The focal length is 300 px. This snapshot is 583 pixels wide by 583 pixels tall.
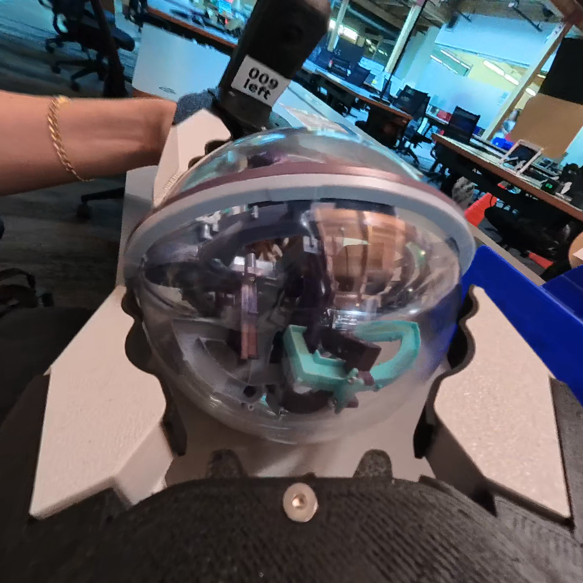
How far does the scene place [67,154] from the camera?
266 mm

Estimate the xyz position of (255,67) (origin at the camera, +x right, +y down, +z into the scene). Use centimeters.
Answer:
(-2.6, -16.8, 22.5)

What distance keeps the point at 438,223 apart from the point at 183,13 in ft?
11.17

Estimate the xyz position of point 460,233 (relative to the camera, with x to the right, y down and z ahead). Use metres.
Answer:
(0.060, -0.020, 0.102)

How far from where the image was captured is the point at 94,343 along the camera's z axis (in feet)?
0.29

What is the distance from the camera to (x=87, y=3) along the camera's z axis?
248.2 cm

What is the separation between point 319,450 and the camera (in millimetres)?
182

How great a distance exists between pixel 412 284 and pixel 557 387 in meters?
0.05

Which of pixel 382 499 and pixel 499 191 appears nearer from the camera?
pixel 382 499

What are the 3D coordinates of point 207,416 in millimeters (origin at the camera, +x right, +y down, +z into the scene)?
(-49, 74, 176)

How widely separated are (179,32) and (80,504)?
3.16 meters

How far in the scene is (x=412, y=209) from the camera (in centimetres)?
9.4

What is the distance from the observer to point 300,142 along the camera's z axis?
111 millimetres

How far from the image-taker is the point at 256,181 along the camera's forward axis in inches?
3.37

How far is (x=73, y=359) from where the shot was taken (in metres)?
0.08

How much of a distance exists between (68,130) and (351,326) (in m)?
0.30

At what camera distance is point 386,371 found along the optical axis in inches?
4.48

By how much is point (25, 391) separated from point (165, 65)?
3.225ft

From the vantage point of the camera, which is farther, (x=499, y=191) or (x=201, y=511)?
(x=499, y=191)
